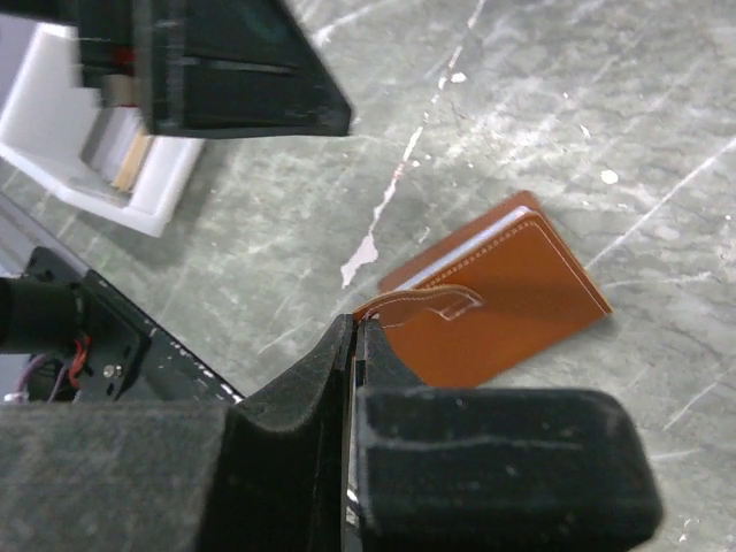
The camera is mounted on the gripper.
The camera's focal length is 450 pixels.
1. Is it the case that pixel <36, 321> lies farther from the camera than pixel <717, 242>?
Yes
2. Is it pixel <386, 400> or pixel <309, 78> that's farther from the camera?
Pixel <309, 78>
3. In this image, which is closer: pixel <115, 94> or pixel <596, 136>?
Pixel <115, 94>
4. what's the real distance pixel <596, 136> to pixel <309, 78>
16.0cm
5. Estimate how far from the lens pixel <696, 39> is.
22.8cm
